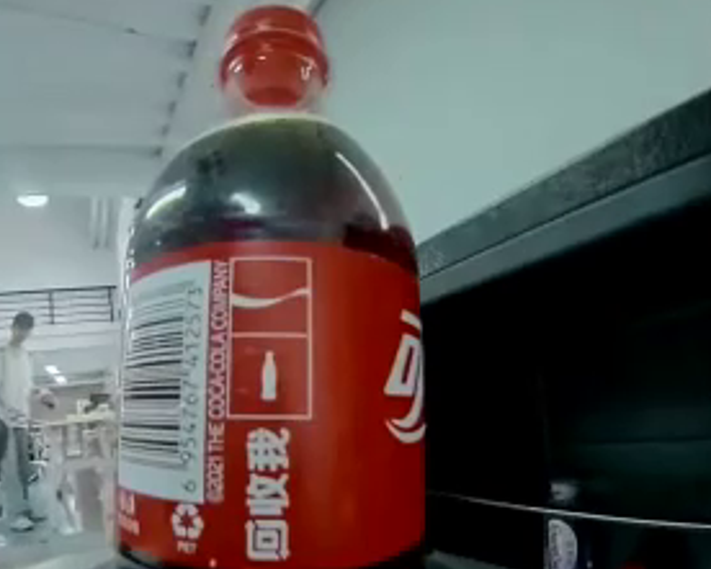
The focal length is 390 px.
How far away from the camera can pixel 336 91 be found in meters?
1.585

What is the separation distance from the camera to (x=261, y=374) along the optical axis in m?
0.071

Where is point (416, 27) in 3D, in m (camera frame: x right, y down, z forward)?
(0.224, -0.855, 1.228)

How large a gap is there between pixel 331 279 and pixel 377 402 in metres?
0.028

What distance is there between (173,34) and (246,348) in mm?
2533

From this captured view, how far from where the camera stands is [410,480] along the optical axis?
0.278ft

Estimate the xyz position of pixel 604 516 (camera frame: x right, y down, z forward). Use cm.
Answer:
(27.4, 22.9, 34.5)

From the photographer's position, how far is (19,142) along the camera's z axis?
2092mm

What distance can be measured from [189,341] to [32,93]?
284.1cm

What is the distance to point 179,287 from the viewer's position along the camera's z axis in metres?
0.076

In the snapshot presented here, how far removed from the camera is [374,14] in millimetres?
1385

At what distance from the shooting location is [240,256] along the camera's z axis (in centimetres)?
7.6

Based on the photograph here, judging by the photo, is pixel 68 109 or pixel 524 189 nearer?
pixel 524 189

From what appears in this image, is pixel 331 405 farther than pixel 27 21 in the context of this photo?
No

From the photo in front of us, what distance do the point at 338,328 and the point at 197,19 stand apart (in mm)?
2483

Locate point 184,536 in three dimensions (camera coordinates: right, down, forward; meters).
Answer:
(-0.033, 0.050, 0.062)

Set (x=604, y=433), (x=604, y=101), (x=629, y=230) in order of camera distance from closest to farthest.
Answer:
1. (x=629, y=230)
2. (x=604, y=433)
3. (x=604, y=101)

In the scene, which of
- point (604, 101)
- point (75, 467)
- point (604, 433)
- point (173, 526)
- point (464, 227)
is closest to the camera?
point (173, 526)

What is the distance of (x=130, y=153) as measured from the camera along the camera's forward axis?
2.655m

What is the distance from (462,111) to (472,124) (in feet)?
0.192

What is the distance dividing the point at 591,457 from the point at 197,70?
2561mm

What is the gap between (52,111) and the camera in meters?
2.008

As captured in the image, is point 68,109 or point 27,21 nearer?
point 27,21
